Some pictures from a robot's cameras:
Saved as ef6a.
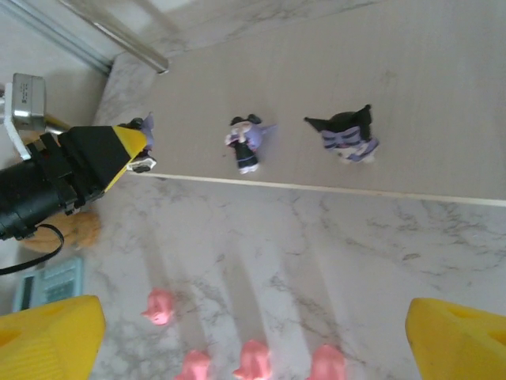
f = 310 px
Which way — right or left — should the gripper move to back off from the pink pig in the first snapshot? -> Right
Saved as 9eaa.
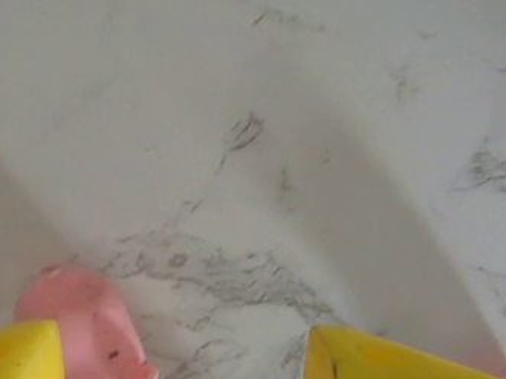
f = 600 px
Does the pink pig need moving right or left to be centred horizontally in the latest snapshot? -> Right
